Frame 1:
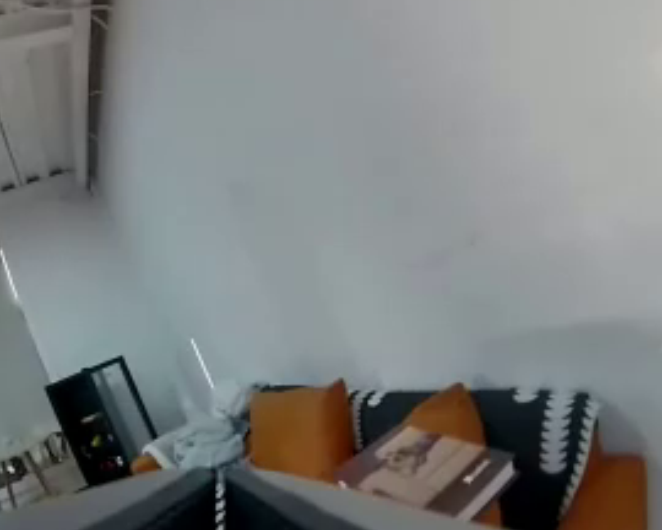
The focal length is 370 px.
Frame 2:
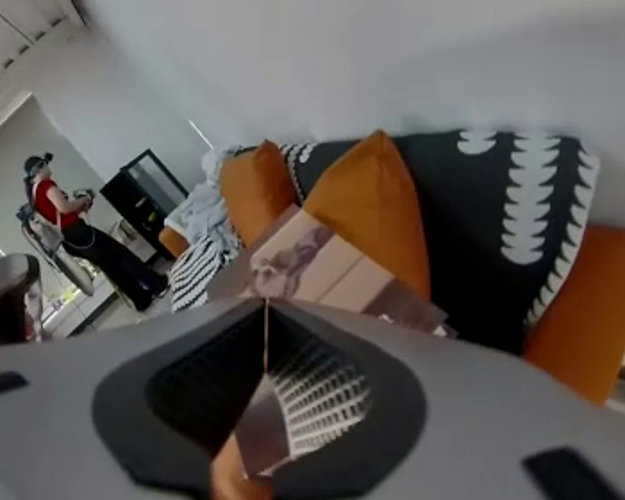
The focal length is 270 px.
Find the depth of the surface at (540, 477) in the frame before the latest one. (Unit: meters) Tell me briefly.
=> Its depth is about 0.56 meters.
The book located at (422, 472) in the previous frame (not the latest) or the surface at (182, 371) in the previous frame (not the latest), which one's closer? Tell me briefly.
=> That's the book located at (422, 472) in the previous frame (not the latest).
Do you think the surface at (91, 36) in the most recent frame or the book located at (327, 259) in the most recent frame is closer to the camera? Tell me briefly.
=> Pretty sure it's the book located at (327, 259) in the most recent frame.
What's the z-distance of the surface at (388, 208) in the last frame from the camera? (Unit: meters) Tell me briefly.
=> Close to 0.31 meters.
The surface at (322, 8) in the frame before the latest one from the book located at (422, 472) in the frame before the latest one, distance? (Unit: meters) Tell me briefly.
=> Around 0.84 meters.
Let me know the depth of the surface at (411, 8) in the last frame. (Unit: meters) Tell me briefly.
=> I'd estimate 0.20 meters.
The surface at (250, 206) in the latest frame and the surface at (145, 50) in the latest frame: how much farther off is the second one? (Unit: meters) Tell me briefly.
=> By about 0.34 meters.
